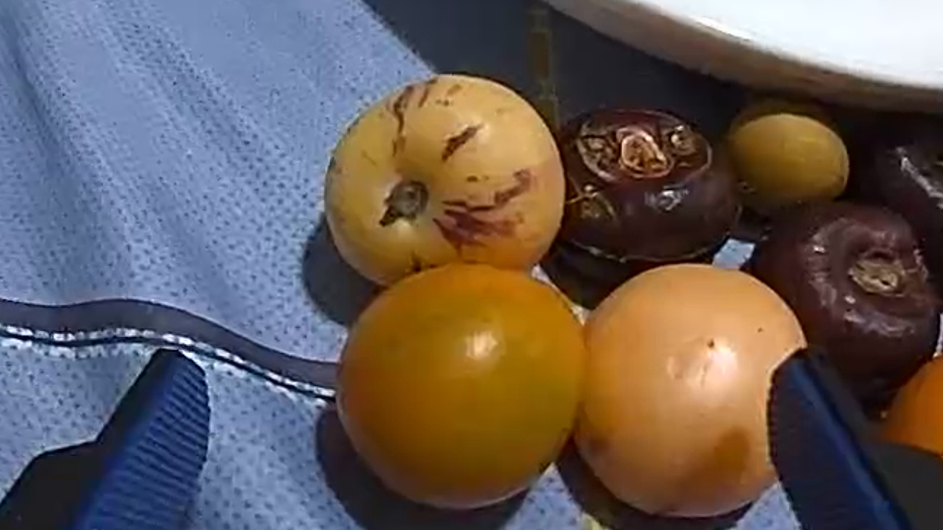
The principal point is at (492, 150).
Q1. In mm, what is the displacement from the camera's optical center to the striped pale melon? Use the axes x right, y down, z forward.
A1. (-6, 7, 143)

